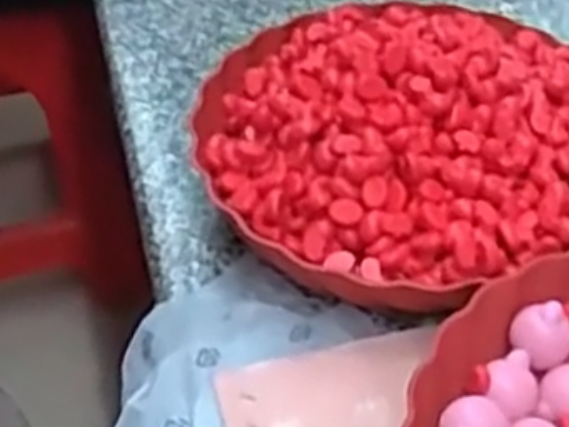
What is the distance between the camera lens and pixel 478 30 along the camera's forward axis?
0.605 m

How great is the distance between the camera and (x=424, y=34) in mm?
606

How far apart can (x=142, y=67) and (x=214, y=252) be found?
0.181 metres

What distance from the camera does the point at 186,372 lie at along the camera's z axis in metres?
0.518

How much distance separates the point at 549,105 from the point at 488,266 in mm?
125

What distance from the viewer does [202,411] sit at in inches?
19.87

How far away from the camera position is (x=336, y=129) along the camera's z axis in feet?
1.820

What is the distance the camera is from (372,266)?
1.688 feet

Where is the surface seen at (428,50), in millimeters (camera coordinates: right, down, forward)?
(79, -90, 580)

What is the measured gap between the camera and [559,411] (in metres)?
0.473

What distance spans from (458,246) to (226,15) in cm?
32.8

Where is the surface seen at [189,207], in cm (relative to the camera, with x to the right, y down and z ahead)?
(-5.3, -0.4, 61.2)

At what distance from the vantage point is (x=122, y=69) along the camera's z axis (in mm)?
704

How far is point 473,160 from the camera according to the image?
541 millimetres

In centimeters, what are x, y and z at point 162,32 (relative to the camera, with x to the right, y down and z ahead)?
(-8.4, -12.5, 74.1)

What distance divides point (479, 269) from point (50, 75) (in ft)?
3.324
